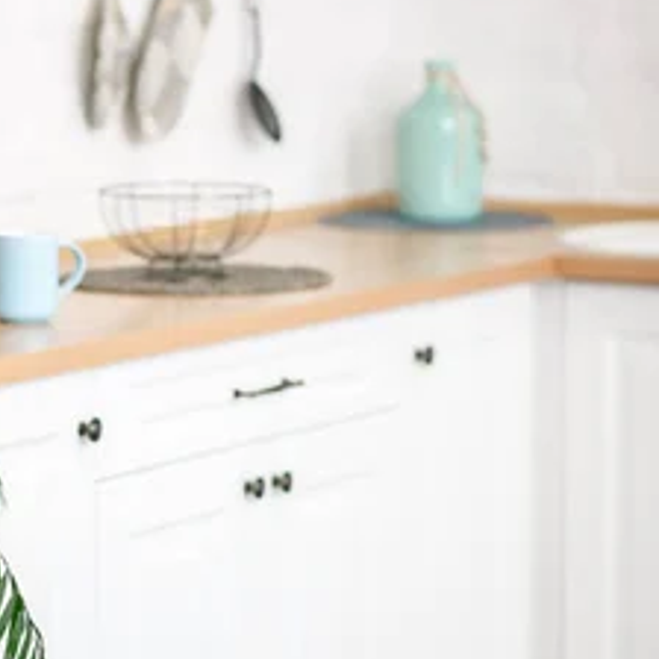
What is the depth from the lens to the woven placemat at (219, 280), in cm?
560.1
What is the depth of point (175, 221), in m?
6.243
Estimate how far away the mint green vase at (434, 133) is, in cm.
665.7
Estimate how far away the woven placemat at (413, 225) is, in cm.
665.7
